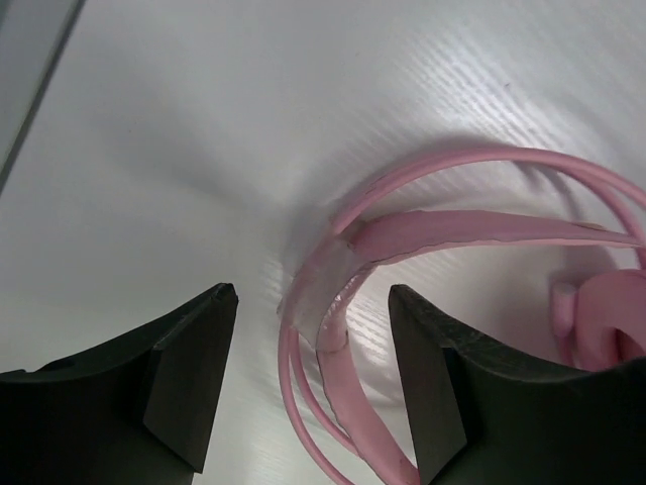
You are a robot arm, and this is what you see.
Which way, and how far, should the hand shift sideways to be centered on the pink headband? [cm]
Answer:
right: 0.6 centimeters
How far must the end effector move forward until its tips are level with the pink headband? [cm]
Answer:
0.8 centimeters
